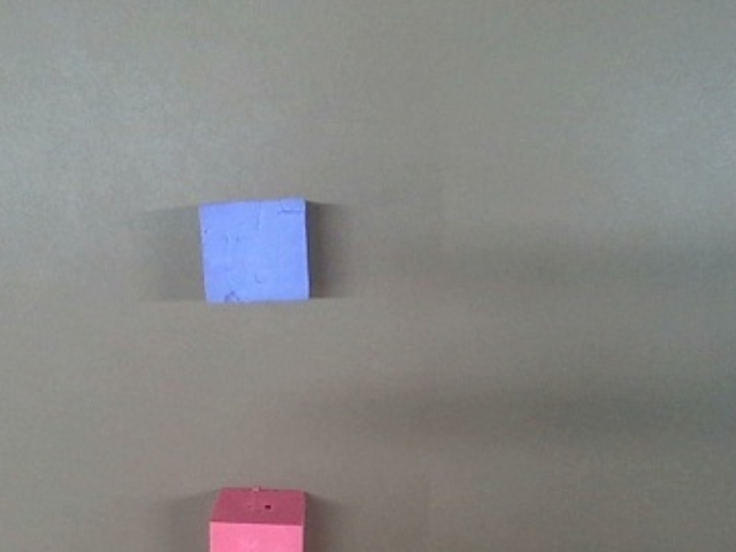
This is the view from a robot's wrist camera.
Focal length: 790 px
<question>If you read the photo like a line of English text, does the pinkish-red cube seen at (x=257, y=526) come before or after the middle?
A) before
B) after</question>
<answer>A) before</answer>
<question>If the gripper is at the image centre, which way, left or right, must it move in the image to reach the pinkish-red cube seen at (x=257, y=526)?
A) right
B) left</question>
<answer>B) left</answer>
